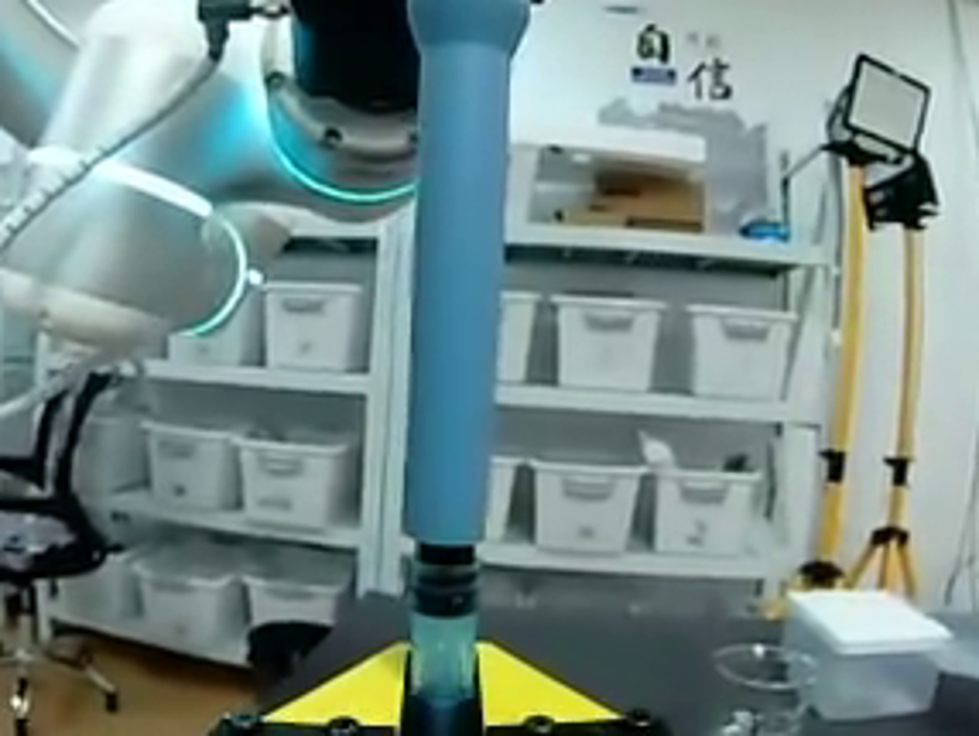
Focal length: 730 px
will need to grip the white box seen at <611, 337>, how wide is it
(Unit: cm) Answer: 24.8
